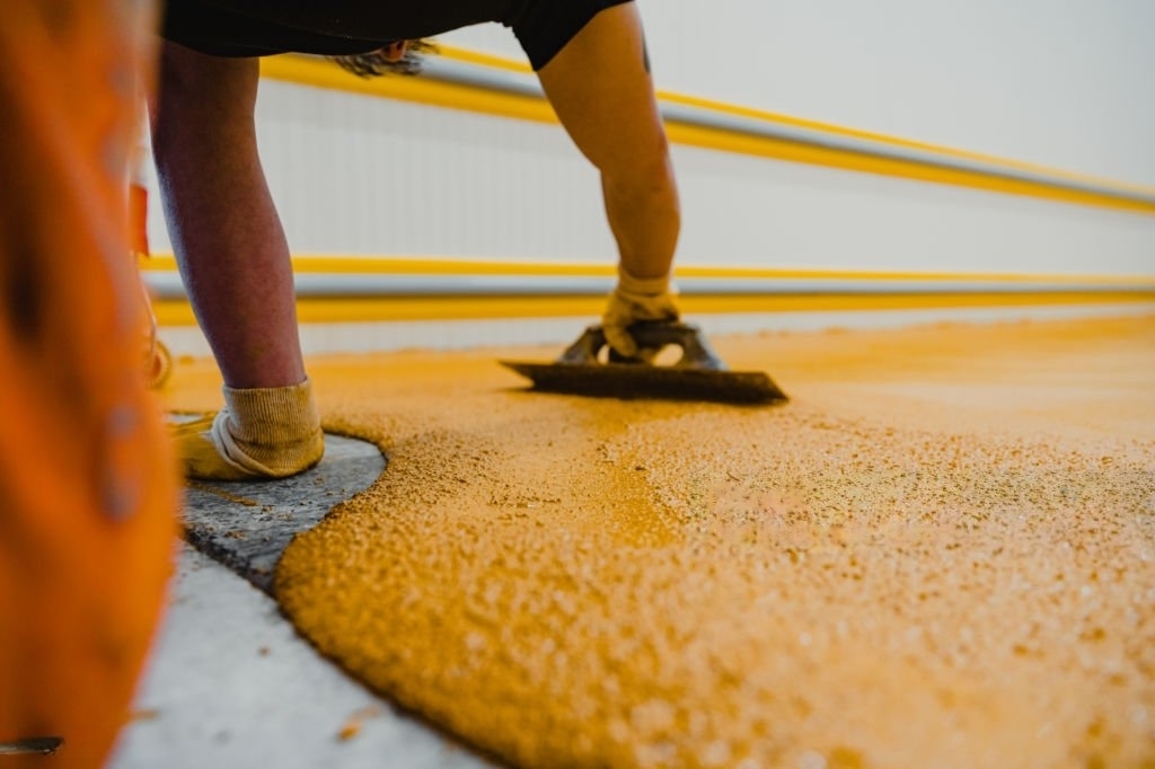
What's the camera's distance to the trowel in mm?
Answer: 963 mm
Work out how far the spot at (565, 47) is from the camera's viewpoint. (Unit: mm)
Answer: 725 mm
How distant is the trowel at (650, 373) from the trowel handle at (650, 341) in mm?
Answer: 124 mm
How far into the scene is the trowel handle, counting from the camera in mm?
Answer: 1081 mm
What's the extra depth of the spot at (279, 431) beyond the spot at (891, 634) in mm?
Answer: 256 mm
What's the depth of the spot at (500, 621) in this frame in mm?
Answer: 447 mm
